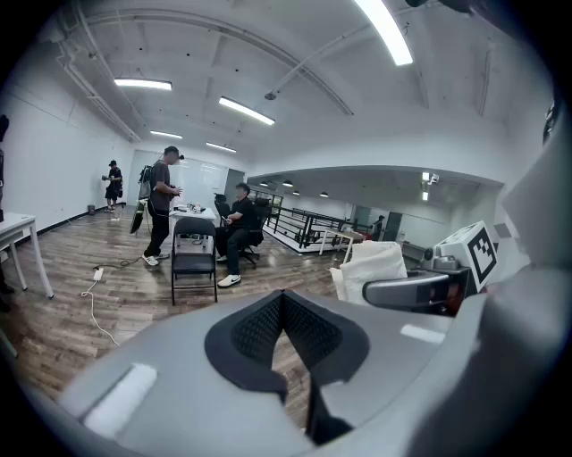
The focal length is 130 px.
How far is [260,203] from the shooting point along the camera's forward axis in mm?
2234

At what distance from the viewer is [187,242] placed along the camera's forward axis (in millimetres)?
2504

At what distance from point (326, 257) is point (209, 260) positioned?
2.885 metres

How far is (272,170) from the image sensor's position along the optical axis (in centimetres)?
479.1

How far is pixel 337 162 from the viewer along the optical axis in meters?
2.615

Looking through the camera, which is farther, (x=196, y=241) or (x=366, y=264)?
(x=196, y=241)

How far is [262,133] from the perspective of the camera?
458.0cm

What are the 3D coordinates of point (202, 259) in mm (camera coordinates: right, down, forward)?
(-822, 350, 1273)

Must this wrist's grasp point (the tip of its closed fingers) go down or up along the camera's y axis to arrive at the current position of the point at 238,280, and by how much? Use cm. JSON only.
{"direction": "down", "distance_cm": 65.9}

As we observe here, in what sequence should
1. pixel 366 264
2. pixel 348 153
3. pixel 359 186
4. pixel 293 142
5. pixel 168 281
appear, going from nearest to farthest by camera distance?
pixel 366 264 < pixel 168 281 < pixel 348 153 < pixel 293 142 < pixel 359 186

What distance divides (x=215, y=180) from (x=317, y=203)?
4.633 meters

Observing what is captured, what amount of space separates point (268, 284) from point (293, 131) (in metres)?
4.452

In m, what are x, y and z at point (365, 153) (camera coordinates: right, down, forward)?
(1.588, -1.372, 2.106)

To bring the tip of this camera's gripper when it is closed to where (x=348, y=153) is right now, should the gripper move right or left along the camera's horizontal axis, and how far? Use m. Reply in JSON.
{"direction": "right", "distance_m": 1.365}

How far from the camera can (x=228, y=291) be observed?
146.2cm

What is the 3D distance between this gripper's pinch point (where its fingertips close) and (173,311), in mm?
1503

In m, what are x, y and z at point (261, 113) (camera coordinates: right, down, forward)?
(-0.409, -2.325, 2.298)

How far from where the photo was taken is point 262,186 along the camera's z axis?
19.880 ft

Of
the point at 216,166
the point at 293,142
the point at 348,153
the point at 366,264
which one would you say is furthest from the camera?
the point at 216,166

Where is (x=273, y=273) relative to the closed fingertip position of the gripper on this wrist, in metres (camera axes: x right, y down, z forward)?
(-0.141, 0.718, 1.995)

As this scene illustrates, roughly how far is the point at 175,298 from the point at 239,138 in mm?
6286

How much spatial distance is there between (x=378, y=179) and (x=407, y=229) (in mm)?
2428

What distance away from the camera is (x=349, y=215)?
5.111m

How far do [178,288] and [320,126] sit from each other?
14.252 ft

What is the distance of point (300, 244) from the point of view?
135.21 inches

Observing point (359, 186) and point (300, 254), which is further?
point (359, 186)
